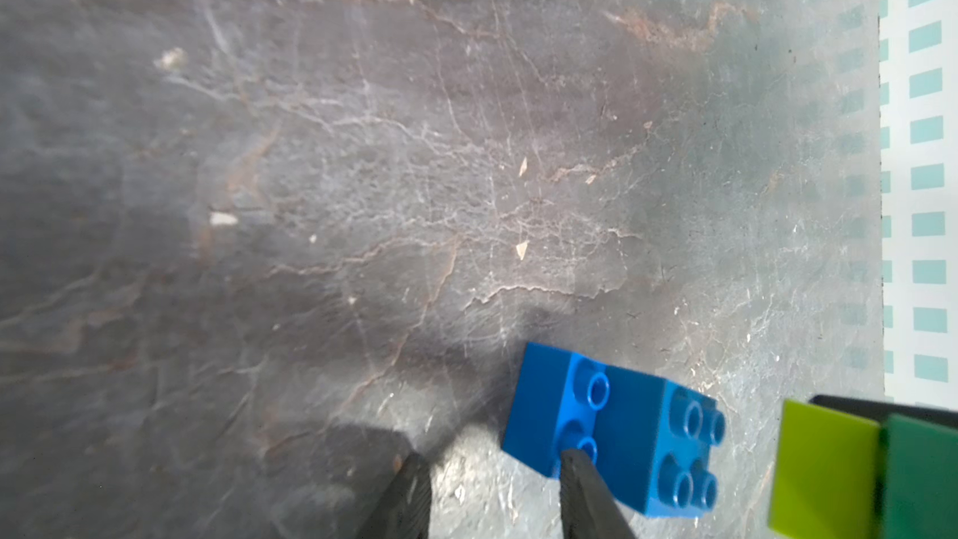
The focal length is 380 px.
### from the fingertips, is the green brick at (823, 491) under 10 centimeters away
yes

